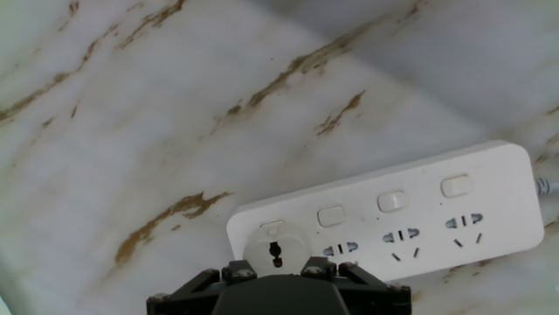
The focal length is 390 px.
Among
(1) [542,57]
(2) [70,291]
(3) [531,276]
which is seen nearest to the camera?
(1) [542,57]

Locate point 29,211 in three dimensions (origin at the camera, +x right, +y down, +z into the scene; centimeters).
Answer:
(-20.8, 3.9, 32.4)

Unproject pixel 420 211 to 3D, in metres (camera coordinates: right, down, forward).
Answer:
(0.093, 0.032, 0.267)

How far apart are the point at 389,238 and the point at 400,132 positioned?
77mm

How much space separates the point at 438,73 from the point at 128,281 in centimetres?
29.0

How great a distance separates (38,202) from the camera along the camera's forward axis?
12.70 inches

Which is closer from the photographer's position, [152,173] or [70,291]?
[152,173]

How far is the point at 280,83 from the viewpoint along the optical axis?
0.292 metres

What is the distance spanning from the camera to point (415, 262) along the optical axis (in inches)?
10.79

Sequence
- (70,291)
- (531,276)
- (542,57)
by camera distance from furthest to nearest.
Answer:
(70,291), (531,276), (542,57)

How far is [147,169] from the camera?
0.310m

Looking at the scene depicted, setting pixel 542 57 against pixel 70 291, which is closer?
pixel 542 57

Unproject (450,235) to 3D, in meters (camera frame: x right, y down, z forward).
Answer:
(0.113, 0.049, 0.268)

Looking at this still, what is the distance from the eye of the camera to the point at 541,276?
0.296 metres

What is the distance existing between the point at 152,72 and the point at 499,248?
0.276 m

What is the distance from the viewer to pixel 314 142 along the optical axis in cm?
29.6

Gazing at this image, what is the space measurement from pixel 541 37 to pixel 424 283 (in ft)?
0.640

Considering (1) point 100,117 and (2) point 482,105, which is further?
(1) point 100,117

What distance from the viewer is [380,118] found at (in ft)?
0.948

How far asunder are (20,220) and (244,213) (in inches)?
7.67

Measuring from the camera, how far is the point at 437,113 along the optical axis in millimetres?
285

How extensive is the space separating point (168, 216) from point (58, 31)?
0.535ft

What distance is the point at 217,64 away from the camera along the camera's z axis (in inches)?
11.56
